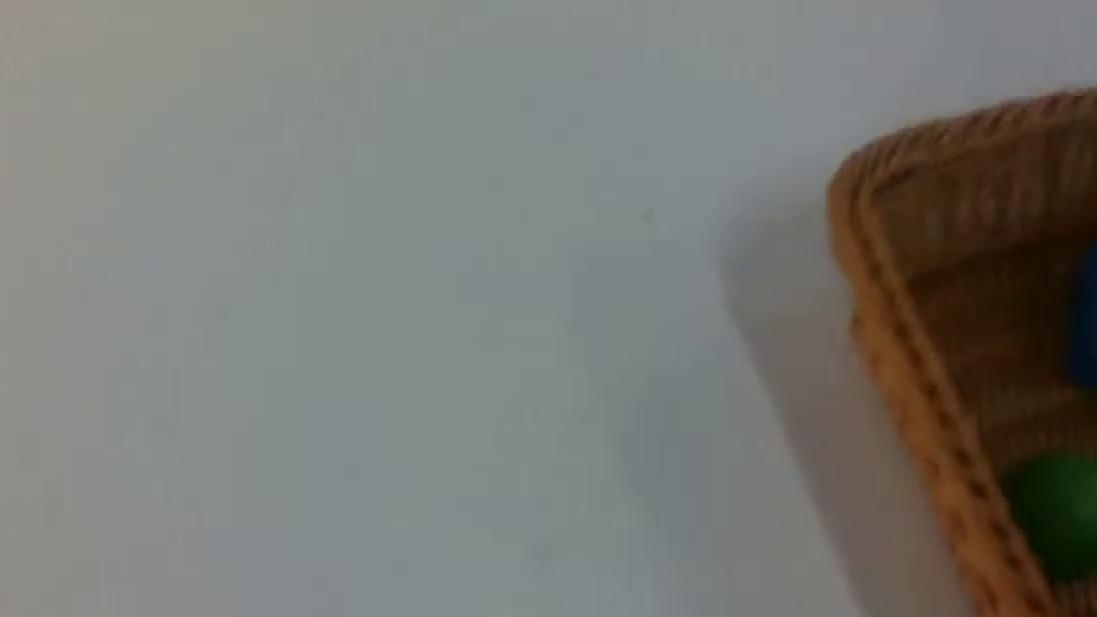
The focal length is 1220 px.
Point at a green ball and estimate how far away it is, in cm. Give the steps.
Location: (1049, 489)
Opposite edges: (1048, 453), (1048, 577)
Span in pixels = 577 − 453 = 124 px
Physical span ≈ 4.2 cm
Depth = focal length × physical span / span in pixels = 1220 × 4.2 / 124 = 41.3 cm
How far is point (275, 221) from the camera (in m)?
0.52
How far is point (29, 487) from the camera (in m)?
0.46
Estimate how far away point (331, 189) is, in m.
0.53
